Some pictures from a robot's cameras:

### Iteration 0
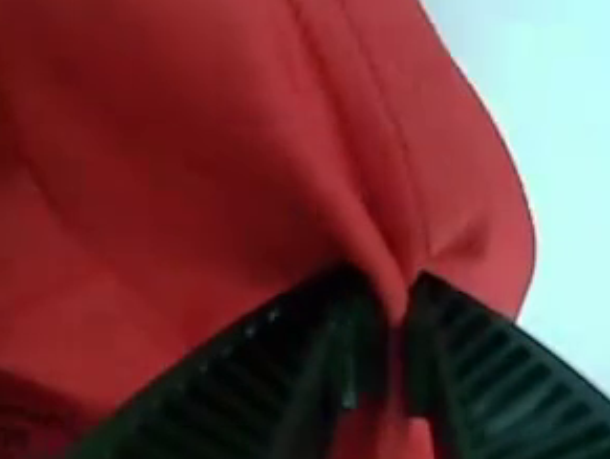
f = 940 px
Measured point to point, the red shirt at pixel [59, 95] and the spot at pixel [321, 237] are 0.044 m apart.
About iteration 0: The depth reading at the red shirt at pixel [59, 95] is 0.144 m.

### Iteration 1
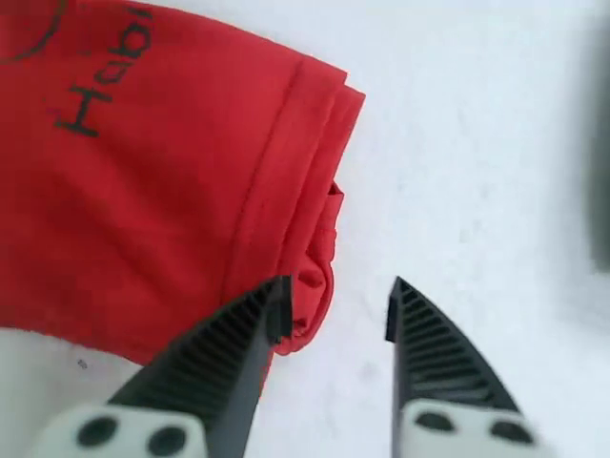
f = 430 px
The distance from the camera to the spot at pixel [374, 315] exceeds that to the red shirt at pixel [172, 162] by 0.030 m.

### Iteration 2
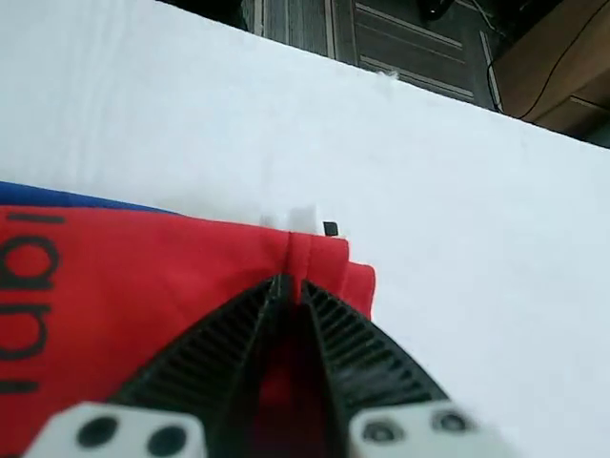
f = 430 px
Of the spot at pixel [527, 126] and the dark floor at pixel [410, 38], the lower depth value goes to the spot at pixel [527, 126].
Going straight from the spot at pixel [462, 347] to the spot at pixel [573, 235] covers 0.135 m.

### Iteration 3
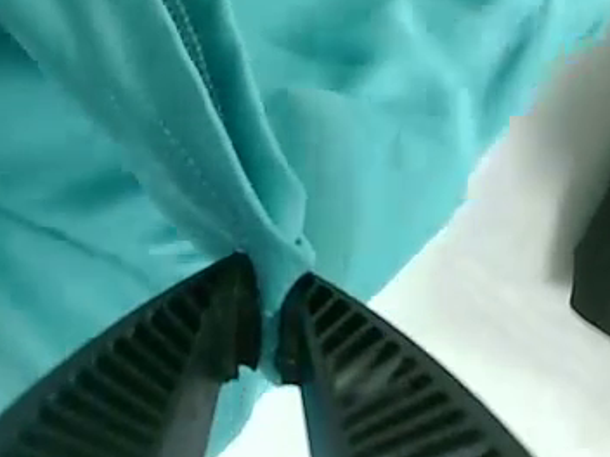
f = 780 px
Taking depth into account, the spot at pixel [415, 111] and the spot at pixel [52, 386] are 0.134 m apart.
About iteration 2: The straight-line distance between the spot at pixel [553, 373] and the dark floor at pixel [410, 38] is 1.467 m.
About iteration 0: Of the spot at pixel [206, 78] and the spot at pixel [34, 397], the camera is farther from the spot at pixel [34, 397].
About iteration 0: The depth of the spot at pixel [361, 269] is 0.140 m.
